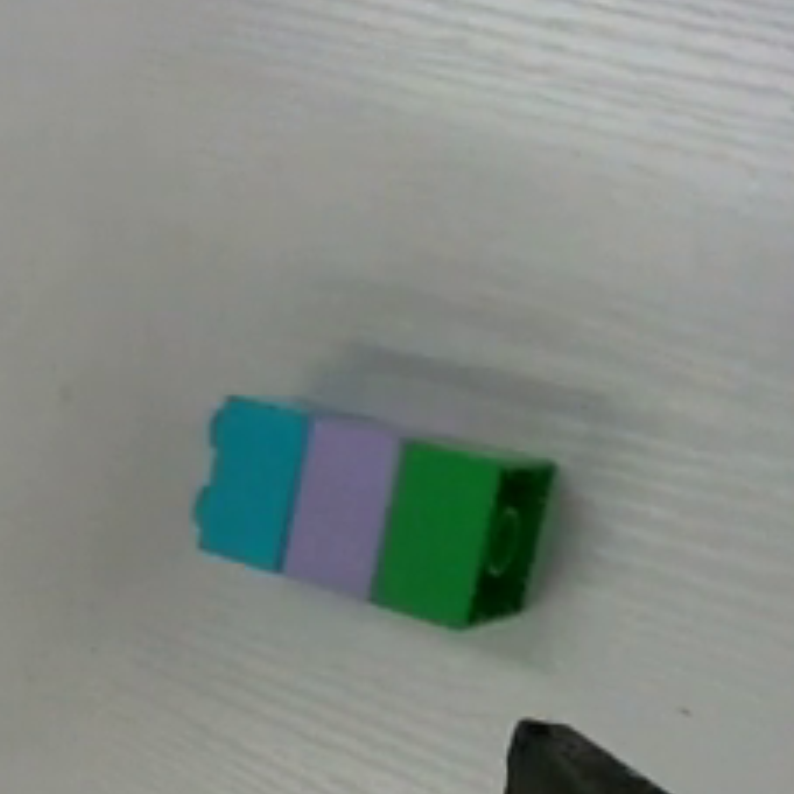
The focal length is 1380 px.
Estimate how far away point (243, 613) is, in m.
0.303
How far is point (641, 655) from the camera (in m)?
0.258
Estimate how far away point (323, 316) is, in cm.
28.8
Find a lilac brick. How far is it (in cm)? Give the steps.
Pixel: (351, 466)
Edges: (325, 586), (359, 422)
Span in the image = √((359 − 325)² + (586 − 422)²) = 167 px
Actual span ≈ 3.1 cm
Distance = focal length × actual span / span in the image = 1380 × 3.1 / 167 = 25.6 cm
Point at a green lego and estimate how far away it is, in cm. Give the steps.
Pixel: (466, 519)
Edges: (443, 624), (482, 450)
Span in the image = √((482 − 443)² + (624 − 450)²) = 178 px
Actual span ≈ 3.1 cm
Distance = focal length × actual span / span in the image = 1380 × 3.1 / 178 = 24.0 cm
